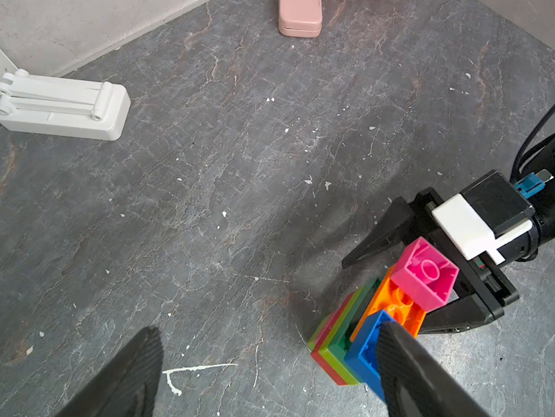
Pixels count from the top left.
1. my fingertips and the pink square brick: how far apart, in cm? Round it.
15cm
